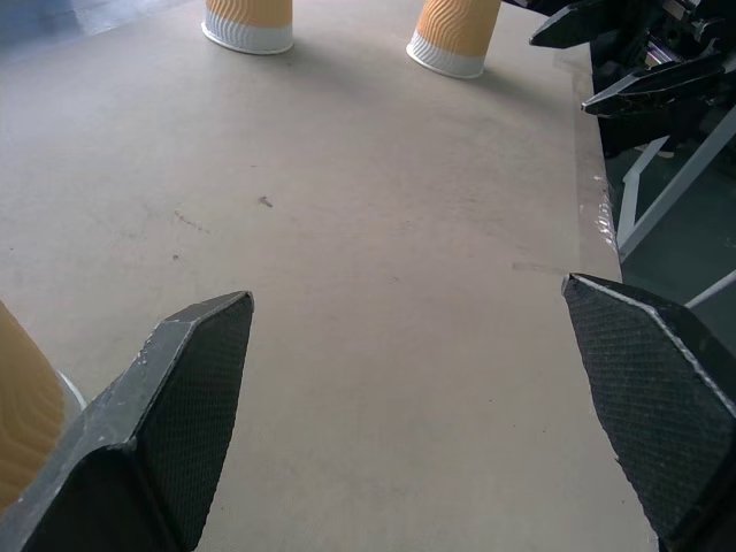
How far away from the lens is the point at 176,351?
0.223ft

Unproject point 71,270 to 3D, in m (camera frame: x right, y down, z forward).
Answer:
(-0.109, -0.003, 0.167)

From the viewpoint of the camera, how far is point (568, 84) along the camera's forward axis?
17.08 inches

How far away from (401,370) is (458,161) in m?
0.169

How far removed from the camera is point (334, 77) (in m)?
0.335

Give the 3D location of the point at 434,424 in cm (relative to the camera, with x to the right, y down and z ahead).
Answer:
(2.2, 5.0, 15.4)

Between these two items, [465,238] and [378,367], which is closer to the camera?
[378,367]

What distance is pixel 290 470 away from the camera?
0.435ft

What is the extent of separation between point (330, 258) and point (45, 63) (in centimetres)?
21.9

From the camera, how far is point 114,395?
0.203 feet

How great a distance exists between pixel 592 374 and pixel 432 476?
6.8 cm

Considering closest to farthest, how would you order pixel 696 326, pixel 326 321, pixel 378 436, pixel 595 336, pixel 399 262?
pixel 696 326 < pixel 595 336 < pixel 378 436 < pixel 326 321 < pixel 399 262

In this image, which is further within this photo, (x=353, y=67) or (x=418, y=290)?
(x=353, y=67)

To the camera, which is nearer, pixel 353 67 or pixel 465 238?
pixel 465 238

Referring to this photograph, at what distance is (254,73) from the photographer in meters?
0.313

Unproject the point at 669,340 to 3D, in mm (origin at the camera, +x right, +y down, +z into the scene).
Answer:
(45, 9, 67)

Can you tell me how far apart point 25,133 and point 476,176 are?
240mm

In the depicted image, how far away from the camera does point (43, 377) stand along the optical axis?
11.5 centimetres

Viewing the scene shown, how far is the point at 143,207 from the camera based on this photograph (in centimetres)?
19.9

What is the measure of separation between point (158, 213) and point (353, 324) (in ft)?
0.328

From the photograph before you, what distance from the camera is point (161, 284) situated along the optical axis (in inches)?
6.75

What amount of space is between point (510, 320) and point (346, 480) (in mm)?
101

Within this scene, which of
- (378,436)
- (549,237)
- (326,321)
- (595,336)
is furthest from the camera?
(549,237)
